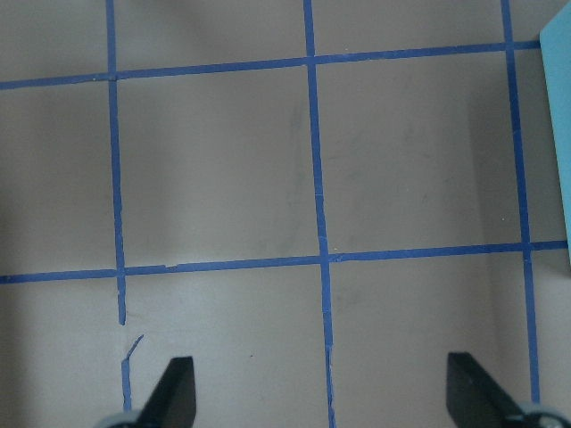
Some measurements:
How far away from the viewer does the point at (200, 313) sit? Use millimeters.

Maybe 495 millimeters.

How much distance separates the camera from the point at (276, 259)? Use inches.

19.5 inches or so.

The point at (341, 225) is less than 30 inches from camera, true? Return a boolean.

True

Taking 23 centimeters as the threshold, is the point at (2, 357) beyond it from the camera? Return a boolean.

True

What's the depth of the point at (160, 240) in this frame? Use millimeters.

Its depth is about 498 millimeters.

